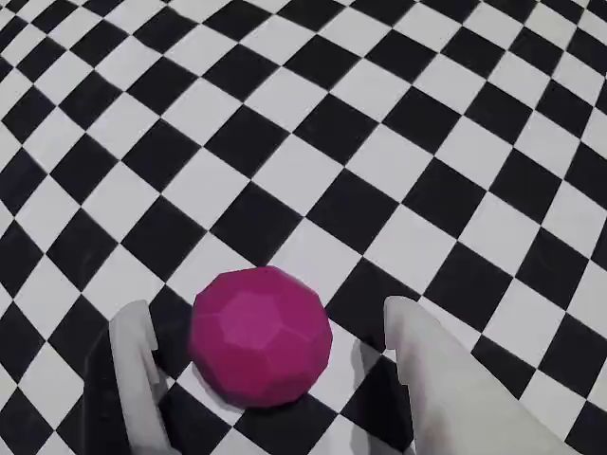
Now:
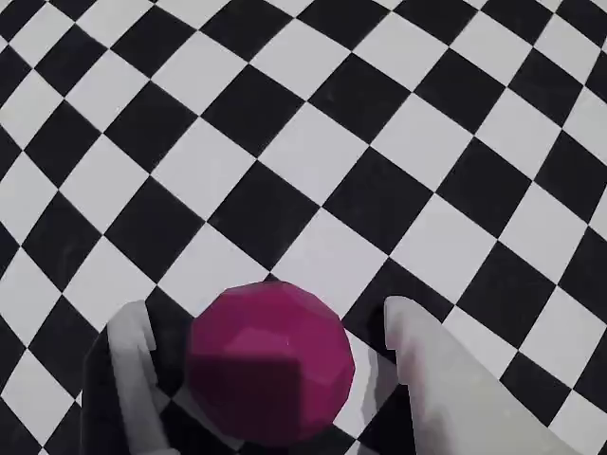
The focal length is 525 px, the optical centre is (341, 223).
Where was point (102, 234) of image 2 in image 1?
[119, 243]
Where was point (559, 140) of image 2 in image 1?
[511, 157]
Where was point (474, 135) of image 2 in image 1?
[434, 155]
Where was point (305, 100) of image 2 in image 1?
[290, 132]
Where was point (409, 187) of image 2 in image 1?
[378, 200]
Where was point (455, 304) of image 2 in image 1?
[422, 295]
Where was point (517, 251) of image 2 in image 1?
[475, 250]
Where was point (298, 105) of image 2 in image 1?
[284, 136]
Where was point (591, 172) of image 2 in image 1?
[541, 181]
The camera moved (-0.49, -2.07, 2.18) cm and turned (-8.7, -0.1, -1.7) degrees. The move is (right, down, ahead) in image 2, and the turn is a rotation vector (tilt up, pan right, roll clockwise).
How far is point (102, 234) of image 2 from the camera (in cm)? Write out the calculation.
Match in image 1: (119, 243)
Lens distortion: too large to triangulate
Depth by eye ~ 12.0 cm
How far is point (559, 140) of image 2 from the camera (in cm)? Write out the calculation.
Match in image 1: (511, 157)
Lens distortion: too large to triangulate
Depth by eye ~ 13.4 cm
